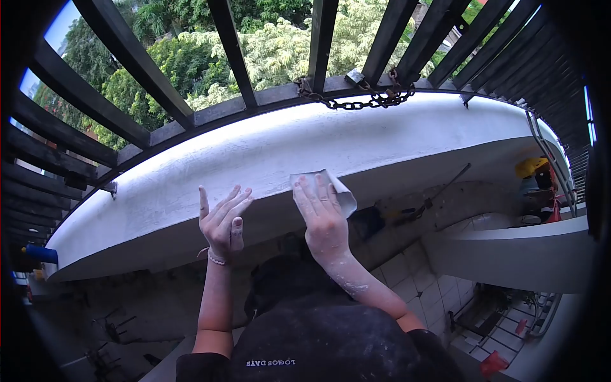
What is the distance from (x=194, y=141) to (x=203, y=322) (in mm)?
407

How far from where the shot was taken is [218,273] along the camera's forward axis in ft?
1.082

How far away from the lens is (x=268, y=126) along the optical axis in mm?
401

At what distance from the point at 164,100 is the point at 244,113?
143mm

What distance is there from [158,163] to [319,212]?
401mm

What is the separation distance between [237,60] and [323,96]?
0.173 m

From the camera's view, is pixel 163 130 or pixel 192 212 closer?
pixel 163 130

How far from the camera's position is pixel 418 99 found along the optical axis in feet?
1.422

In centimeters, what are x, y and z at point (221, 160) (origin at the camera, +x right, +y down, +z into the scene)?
(-17.0, -6.4, 38.4)

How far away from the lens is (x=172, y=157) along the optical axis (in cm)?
38.6

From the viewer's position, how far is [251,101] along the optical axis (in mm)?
282

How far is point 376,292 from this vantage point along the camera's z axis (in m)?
0.317

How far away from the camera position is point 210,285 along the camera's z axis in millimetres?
332

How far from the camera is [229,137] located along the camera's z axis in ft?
1.300

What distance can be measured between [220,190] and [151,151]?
0.562ft

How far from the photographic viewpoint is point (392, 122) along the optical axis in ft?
1.355

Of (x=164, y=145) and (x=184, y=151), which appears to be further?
(x=184, y=151)

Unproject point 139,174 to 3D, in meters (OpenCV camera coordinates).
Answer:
(-0.425, -0.043, 0.376)

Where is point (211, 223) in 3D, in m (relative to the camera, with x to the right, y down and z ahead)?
(-0.150, 0.053, 0.295)

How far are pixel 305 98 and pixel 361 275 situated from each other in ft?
1.084
